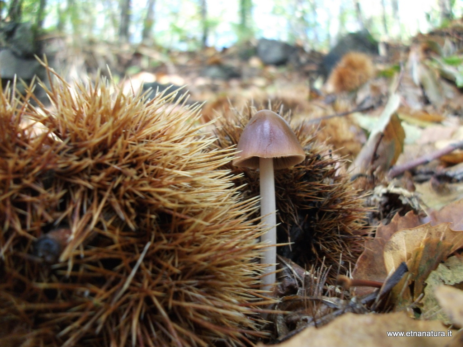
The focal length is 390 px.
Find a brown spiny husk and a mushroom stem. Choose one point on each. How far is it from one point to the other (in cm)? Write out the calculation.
Brown spiny husk: pixel (307, 199), depth ~ 14.1 cm
Mushroom stem: pixel (268, 219), depth ~ 12.7 cm
Gap across the image ~ 1.6 cm
Depth gap = 14.1 - 12.7 = 1.4 cm
Total distance = sqrt(gap across the image**2 + depth gap**2) = sqrt(1.6**2 + 1.4**2) = 2.1 cm
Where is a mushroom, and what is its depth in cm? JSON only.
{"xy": [268, 157], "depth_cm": 11.6}
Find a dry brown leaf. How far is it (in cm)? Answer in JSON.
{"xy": [376, 251], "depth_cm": 12.5}
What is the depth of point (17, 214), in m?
0.091
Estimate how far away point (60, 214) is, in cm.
9.2
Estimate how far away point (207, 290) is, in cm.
9.9
